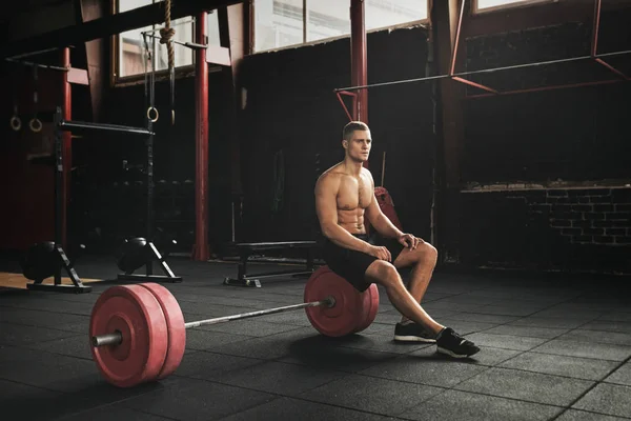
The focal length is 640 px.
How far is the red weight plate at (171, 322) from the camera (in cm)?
252.0
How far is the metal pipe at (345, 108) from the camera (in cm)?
671.5
